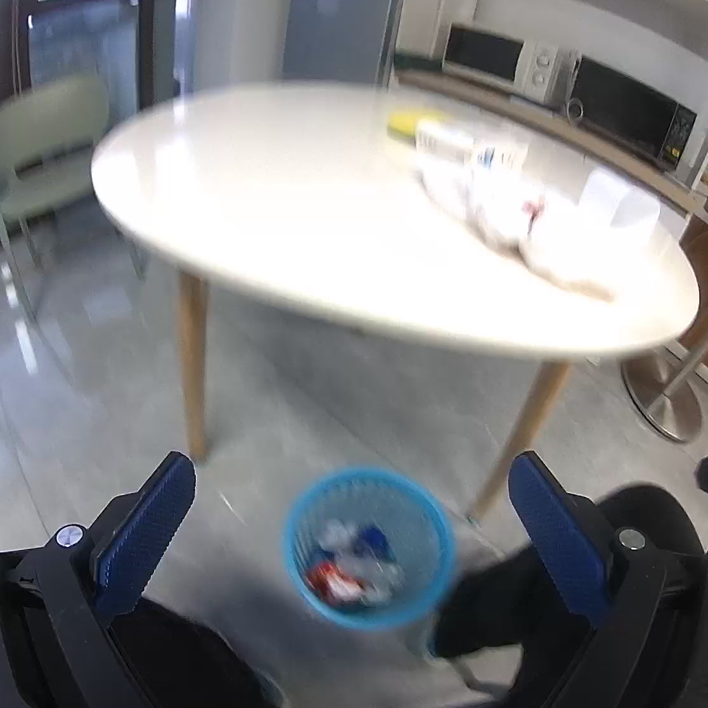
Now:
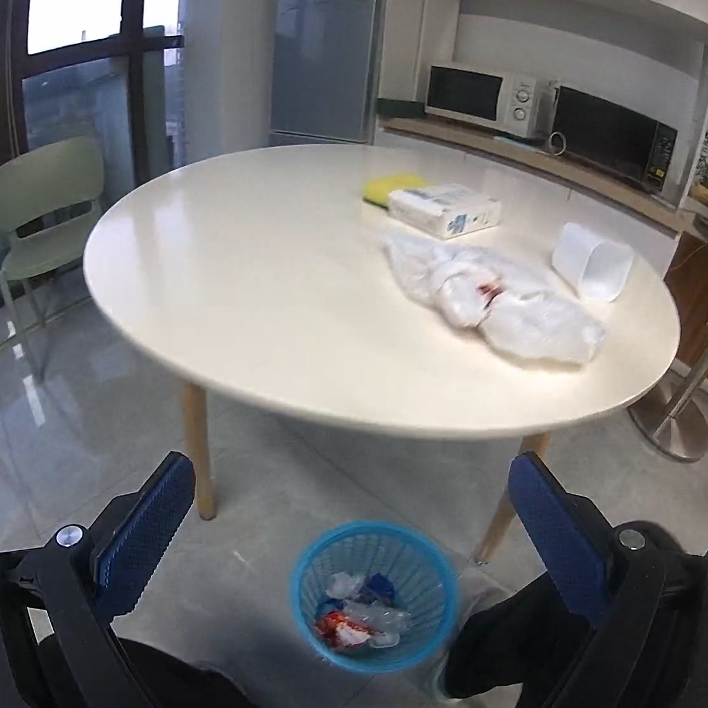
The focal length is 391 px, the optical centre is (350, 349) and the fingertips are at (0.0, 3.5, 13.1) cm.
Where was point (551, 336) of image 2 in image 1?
[590, 261]
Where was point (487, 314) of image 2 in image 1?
[528, 232]
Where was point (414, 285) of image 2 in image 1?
[451, 204]
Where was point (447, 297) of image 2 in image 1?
[485, 216]
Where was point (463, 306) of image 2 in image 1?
[503, 225]
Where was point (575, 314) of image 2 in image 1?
[610, 245]
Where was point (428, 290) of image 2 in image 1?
[465, 209]
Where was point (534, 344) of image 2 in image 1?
[574, 267]
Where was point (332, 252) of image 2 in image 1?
[361, 170]
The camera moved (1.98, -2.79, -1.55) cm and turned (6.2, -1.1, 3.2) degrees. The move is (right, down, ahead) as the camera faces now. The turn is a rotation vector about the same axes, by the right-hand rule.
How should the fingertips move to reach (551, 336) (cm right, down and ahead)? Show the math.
Same point in image 1: (590, 261)
Lens distortion: too large to triangulate
Estimated depth ≈ 20.1 cm
Right of the camera ≈ 11.4 cm
Down from the camera ≈ -0.7 cm
Offset = (right, down, depth) − fingertips = (11.4, -0.7, 20.1) − (0.0, 3.5, 13.1) = (11.4, -4.2, 7.0) cm
Would the fingertips close on that exact spot? no
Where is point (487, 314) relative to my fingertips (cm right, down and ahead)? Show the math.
Same point in image 1: (528, 232)
Lens distortion: too large to triangulate
Estimated depth ≈ 20.9 cm
Right of the camera ≈ 7.7 cm
Down from the camera ≈ -2.0 cm
Offset = (right, down, depth) − fingertips = (7.7, -2.0, 20.9) − (0.0, 3.5, 13.1) = (7.7, -5.5, 7.8) cm
Would the fingertips close on that exact spot? no
